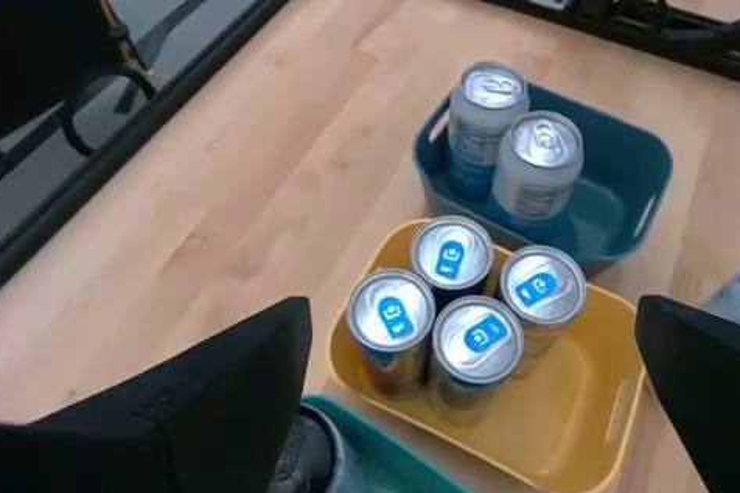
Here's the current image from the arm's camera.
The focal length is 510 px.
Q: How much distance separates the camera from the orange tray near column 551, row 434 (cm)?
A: 38.6 cm.
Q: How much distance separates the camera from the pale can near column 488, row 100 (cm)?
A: 39.9 cm.
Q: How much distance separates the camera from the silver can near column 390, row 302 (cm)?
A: 29.5 cm.
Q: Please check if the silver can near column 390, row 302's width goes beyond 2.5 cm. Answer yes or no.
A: Yes.
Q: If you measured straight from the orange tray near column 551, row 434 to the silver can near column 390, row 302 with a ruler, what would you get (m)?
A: 0.186 m.
